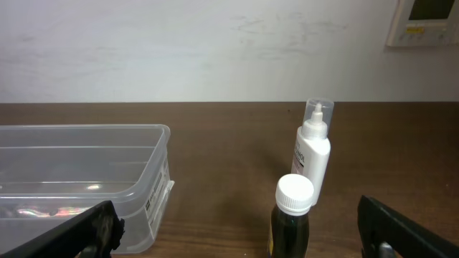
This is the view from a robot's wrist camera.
<question>Name the horizontal side of the small bottle at <289, 229>, as seen in the picture, where the gripper is.</question>
<answer>Left</answer>
<question>Down or up: in the picture, where is the white bottle at <313, 146> compared with the small bottle at <289, 229>?</question>
<answer>Up</answer>
<question>Which horizontal direction, as seen in the wrist camera image, should the white bottle at <313, 146> be moved so it's aligned with the gripper?</question>
<answer>Left</answer>
